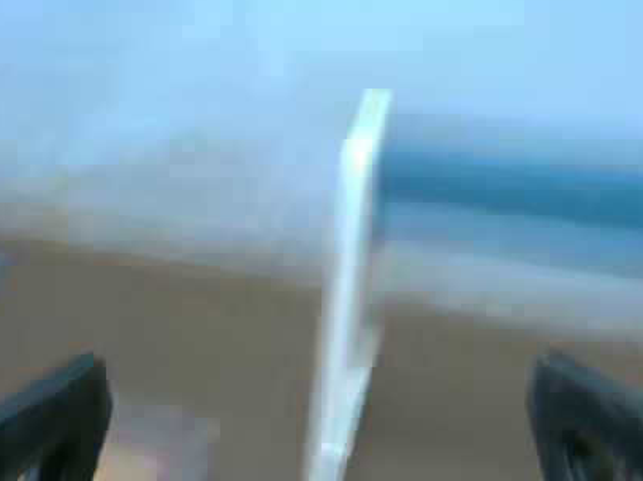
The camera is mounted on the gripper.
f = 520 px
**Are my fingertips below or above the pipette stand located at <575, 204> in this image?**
below

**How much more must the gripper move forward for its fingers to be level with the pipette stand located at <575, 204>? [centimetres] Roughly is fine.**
24 centimetres

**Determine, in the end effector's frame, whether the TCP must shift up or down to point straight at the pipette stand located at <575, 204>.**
down

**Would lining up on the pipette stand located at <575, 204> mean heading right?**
yes

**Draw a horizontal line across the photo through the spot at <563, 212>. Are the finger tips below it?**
yes

